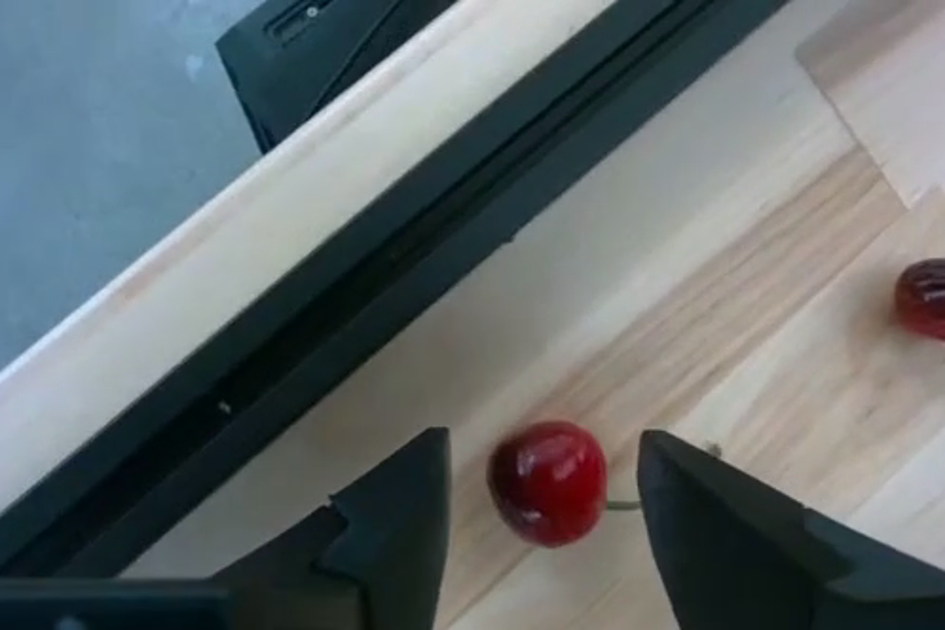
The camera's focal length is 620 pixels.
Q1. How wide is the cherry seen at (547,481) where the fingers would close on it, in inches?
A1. Approx. 0.9 in.

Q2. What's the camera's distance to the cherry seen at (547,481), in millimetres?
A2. Approx. 117 mm.

